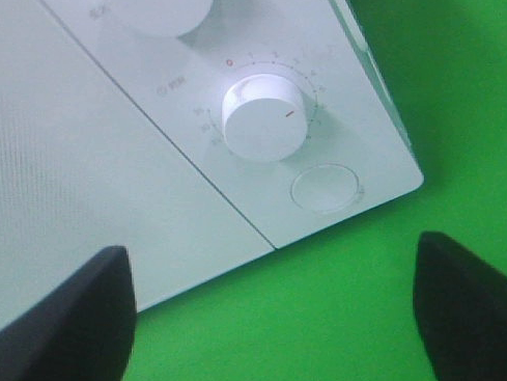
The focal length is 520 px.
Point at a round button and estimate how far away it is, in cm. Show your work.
Position in the image: (327, 188)
Edges: (291, 188), (358, 188)
Apparent size = 358 - 291 = 67 px
Real size ≈ 3.5 cm
Distance = focal length * real size / apparent size = 520 * 3.5 / 67 = 27.2 cm
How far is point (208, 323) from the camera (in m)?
0.321
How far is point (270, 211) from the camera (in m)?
0.275
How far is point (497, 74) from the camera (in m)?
0.327
